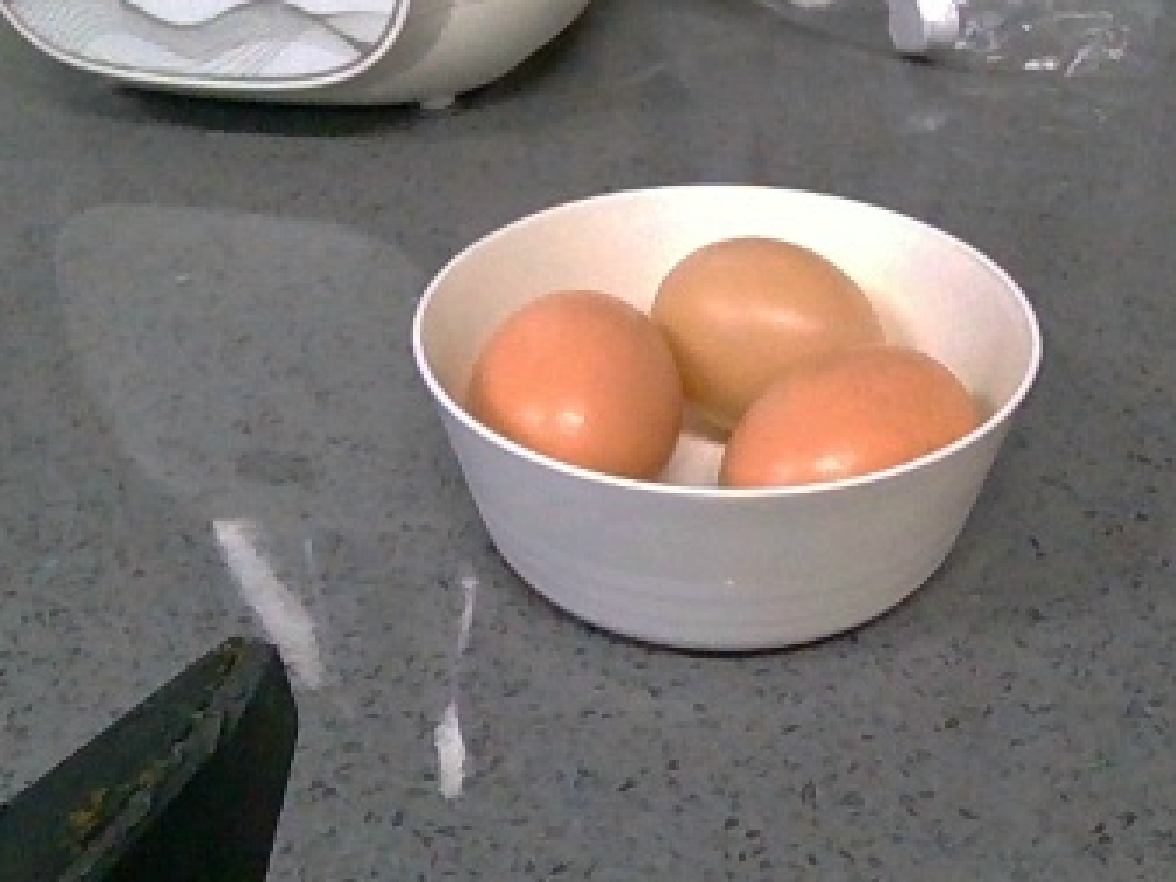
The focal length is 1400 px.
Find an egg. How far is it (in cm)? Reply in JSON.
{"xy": [572, 379], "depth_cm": 26.5}
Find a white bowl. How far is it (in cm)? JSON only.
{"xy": [684, 561], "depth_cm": 23.4}
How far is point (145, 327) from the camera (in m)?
0.36
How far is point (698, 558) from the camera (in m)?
0.23
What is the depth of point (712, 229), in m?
0.32
